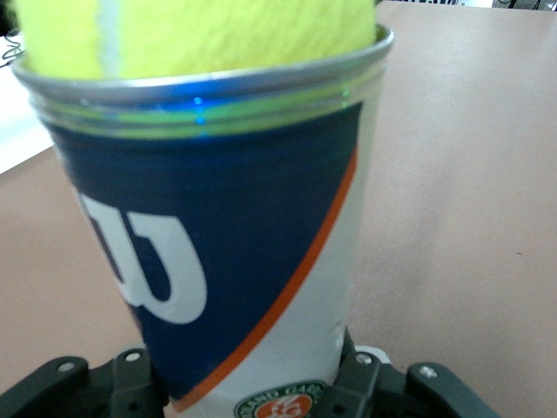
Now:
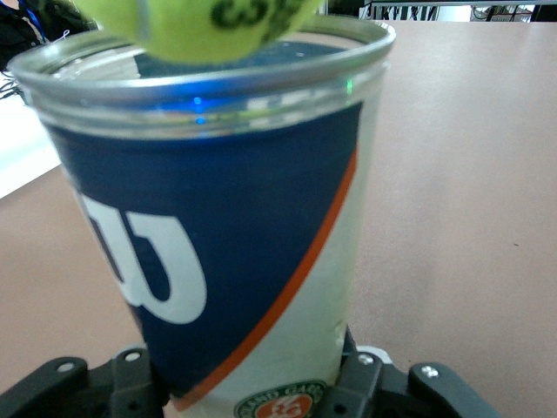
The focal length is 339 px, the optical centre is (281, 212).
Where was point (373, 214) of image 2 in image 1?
[377, 212]
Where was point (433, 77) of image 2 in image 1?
[449, 67]
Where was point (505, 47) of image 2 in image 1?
[527, 38]
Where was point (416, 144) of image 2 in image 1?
[425, 140]
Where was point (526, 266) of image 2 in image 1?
[527, 277]
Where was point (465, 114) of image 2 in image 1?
[478, 110]
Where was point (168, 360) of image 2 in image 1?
on the gripper
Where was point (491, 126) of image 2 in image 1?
[504, 125]
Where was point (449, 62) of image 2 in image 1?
[466, 51]
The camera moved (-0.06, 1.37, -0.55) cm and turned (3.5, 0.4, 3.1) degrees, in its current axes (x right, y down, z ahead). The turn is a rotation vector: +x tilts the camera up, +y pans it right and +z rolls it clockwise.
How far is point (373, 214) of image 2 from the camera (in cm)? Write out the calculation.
In image 1: (377, 212)
Lens distortion: small
Corrected for the turn = (377, 212) rotated by (-3.5, -0.4, -3.1) degrees = (375, 228)
Parallax in y = 228 - 214 = 14 px
Pixels from centre = 228 - 212 = 16 px
Depth = (focal length * move down - pixels from centre * move ahead) / parallax = (339 * 1.37 - 16 * (-0.55)) / 14 = (464.43 - (-8.8)) / 14 = 473.23 / 14 = 33.8 cm
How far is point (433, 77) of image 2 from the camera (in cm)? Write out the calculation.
In image 1: (449, 67)
Lens distortion: small
Corrected for the turn = (449, 67) rotated by (-3.5, -0.4, -3.1) degrees = (435, 83)
Parallax in y = 83 - 77 = 6 px, too small to triangulate
Depth ~ 62.0 cm
